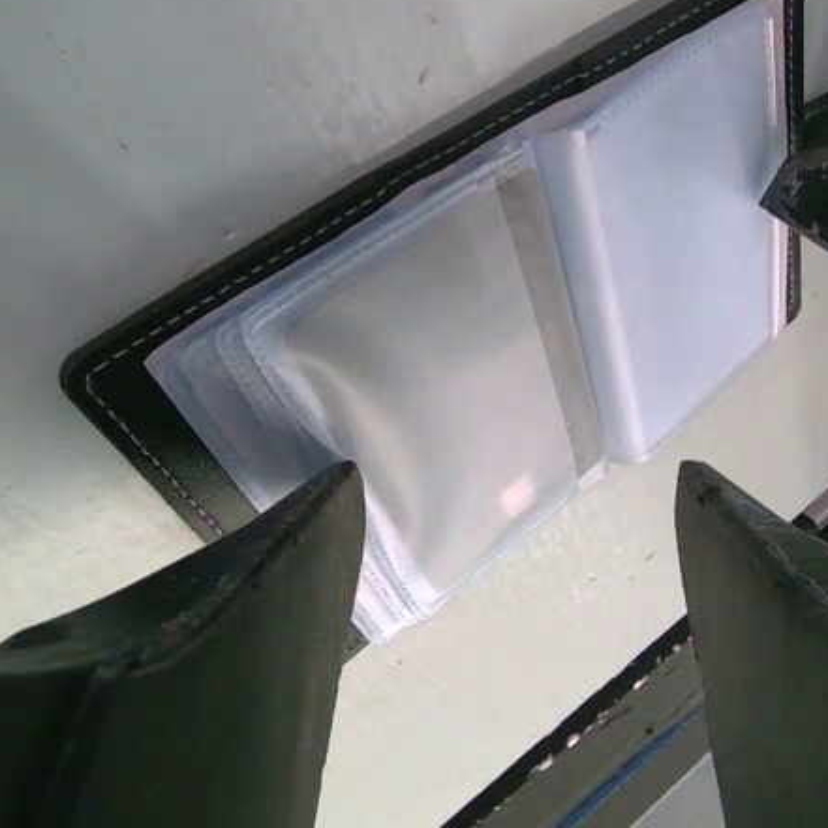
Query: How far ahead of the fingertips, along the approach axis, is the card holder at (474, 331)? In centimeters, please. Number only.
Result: 2.8
